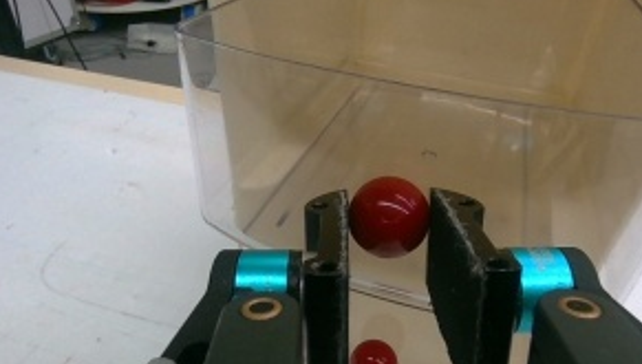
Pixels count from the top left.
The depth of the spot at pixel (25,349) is 23.1 centimeters.
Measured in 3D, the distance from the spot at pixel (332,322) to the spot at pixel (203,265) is 21.6 centimeters.
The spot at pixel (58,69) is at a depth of 55.6 centimeters.
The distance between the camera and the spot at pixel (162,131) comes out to 41.8 centimeters.
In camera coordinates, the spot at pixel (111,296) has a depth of 26.0 centimeters.
